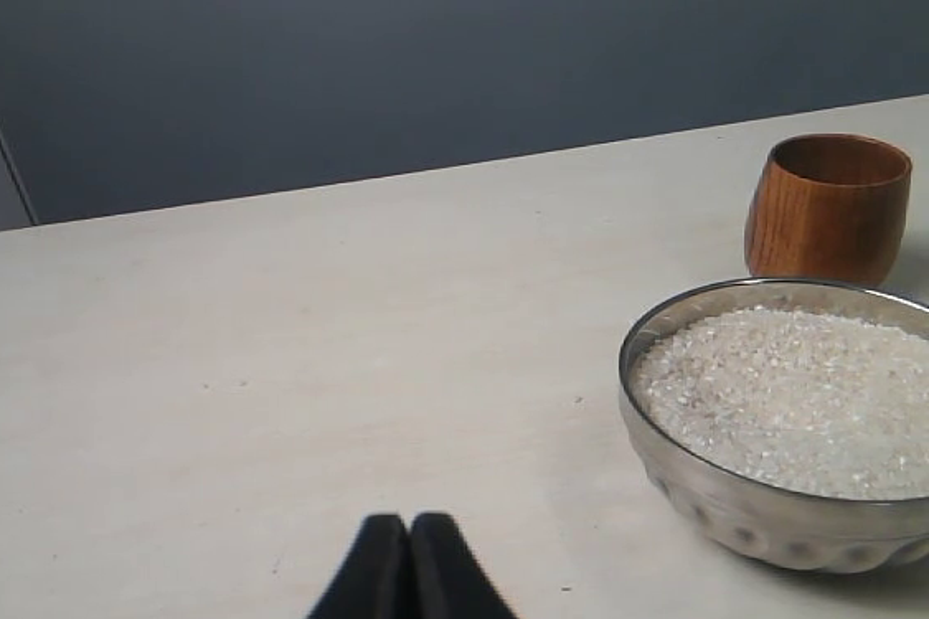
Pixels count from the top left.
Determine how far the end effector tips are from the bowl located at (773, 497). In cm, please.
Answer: Approximately 18.5cm.
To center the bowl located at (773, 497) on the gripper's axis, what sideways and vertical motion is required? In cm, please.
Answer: Right by 11.8cm and down by 6.1cm.
